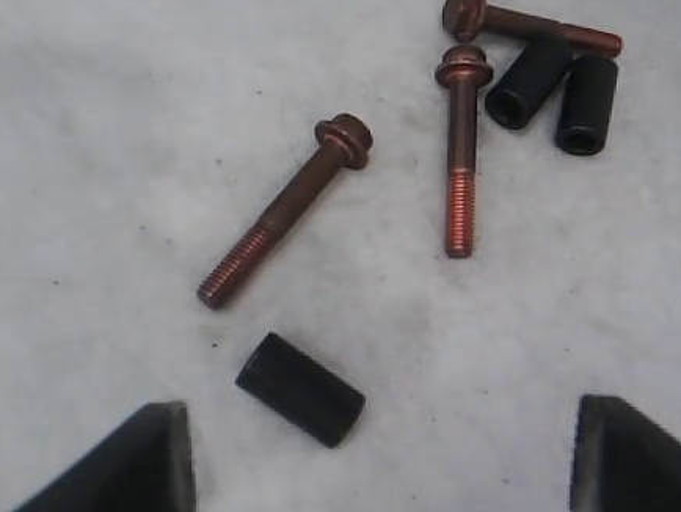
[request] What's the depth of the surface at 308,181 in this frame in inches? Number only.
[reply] 9.2
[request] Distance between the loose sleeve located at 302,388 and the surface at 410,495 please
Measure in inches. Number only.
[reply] 1.9
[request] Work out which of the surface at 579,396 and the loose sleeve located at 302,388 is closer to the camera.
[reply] loose sleeve located at 302,388
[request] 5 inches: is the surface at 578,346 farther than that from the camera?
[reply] yes
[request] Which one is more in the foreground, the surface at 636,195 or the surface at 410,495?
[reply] surface at 410,495
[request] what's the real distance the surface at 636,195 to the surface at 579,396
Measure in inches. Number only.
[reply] 3.2
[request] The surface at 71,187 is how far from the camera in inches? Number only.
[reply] 8.8
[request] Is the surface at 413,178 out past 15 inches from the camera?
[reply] no
